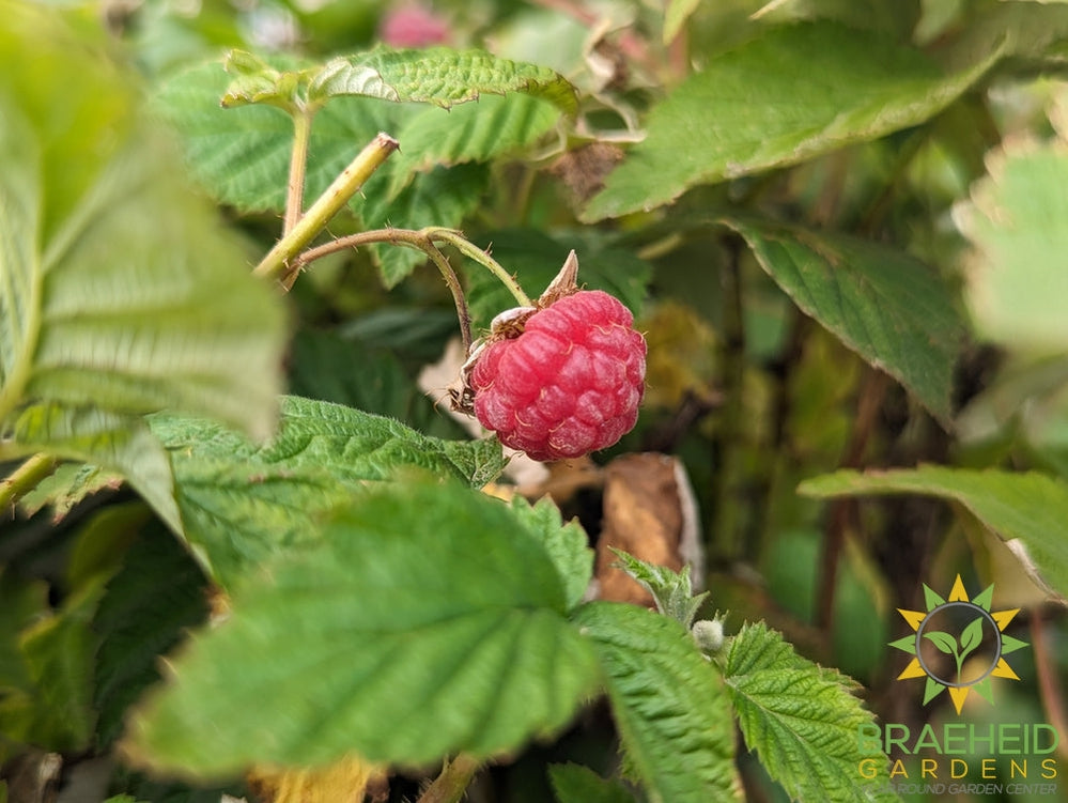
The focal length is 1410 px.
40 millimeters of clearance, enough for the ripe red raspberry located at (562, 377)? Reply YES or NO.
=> YES.
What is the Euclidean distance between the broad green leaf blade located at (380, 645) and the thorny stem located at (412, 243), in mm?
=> 59 millimeters.
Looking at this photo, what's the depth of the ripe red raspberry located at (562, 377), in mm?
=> 166 millimeters.
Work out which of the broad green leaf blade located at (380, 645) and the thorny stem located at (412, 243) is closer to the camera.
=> The broad green leaf blade.
